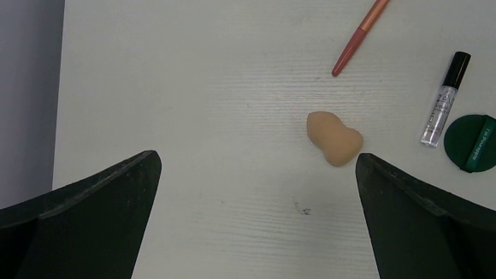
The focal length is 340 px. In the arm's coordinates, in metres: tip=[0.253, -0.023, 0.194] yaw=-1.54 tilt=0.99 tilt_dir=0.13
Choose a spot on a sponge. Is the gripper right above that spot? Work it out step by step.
Sponge: at (334, 138)
Spot straight below the gripper: (291, 155)
Error right in the image ≈ 0.041 m
Error up in the image ≈ 0.016 m
Image right, in the arm's axes = (cos(yaw), sin(yaw)) = (cos(-1.54), sin(-1.54)) = (0.031, -1.000)
Image up, in the arm's axes = (-sin(yaw), cos(yaw)) = (1.000, 0.031)
Move = error right × image right + error up × image up = 0.041 × (0.031, -1.000) + 0.016 × (1.000, 0.031) = (0.017, -0.041) m
New position = tip + move = (0.253, -0.023) + (0.017, -0.041) = (0.270, -0.064) m
Distance to move = √(0.017² + (-0.041)²) = 0.044 m
Lined up (within 0.02 m)? 0.044 ≥ 0.02, so no
